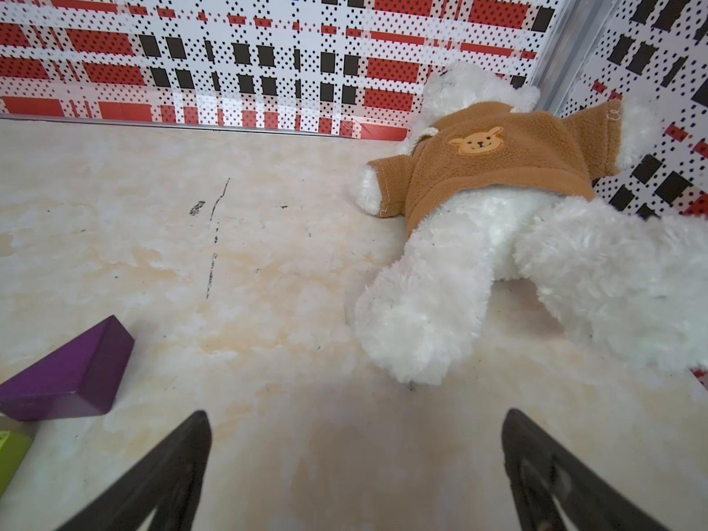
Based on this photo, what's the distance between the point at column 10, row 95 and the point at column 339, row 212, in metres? It comes to 0.47 metres.
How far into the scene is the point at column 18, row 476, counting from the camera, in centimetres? 14 centimetres, roughly.
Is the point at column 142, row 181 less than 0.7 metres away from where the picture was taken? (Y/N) Y
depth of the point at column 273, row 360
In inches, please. 7 inches.
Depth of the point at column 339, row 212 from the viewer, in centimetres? Roughly 30 centimetres from the viewpoint.
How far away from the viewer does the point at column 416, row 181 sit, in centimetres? Roughly 23 centimetres from the viewpoint.
